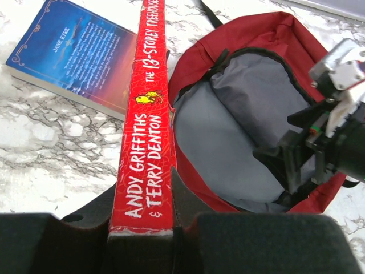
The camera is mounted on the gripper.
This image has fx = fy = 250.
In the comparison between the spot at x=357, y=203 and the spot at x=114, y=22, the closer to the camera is the spot at x=114, y=22.
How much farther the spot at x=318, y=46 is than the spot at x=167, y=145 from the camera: 426 mm.
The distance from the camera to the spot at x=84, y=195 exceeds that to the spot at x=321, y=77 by 124 mm.
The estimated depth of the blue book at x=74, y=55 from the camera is 362 mm.
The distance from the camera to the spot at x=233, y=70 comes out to 432 mm.
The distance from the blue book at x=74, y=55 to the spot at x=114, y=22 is 91 mm.
